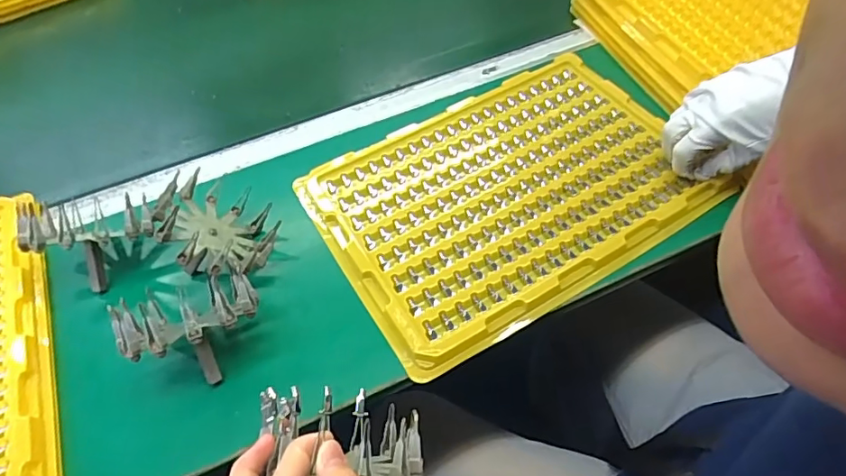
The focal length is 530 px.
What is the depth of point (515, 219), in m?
0.523
